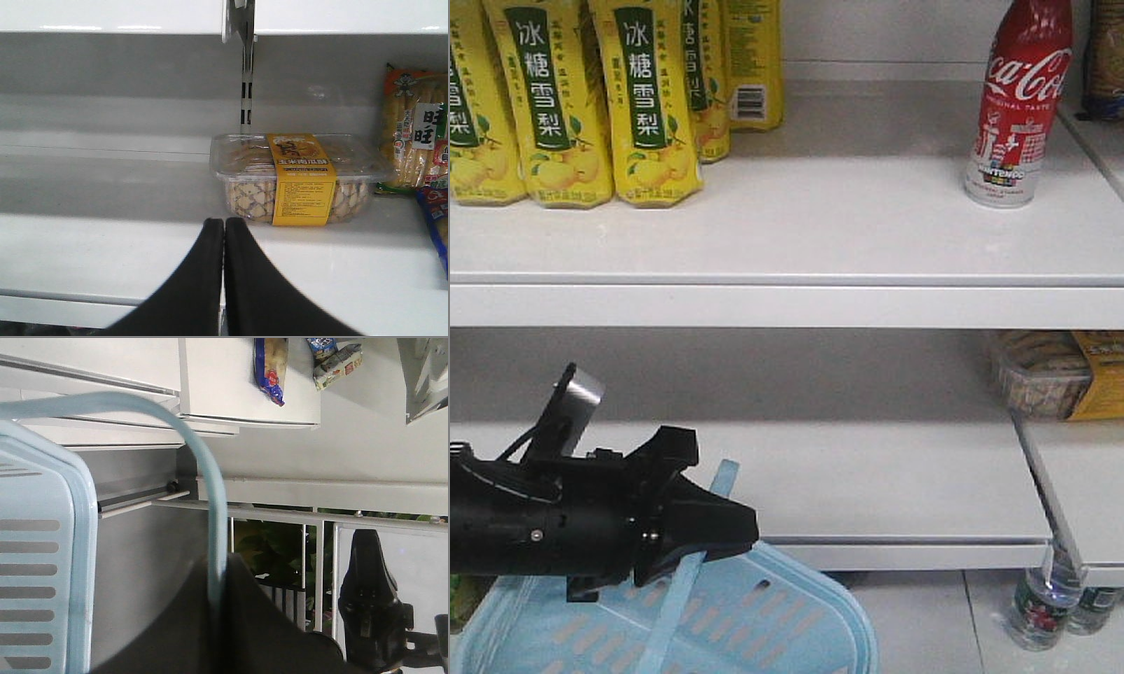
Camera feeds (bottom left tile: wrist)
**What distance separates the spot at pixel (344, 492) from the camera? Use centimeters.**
roughly 130.4 centimeters

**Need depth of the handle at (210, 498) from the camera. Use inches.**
roughly 4.0 inches

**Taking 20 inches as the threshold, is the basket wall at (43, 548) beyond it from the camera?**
no

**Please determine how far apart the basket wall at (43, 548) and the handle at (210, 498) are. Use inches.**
roughly 8.2 inches

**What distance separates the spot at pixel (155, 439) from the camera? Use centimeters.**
roughly 124.8 centimeters

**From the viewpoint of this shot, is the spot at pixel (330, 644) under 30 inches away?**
yes

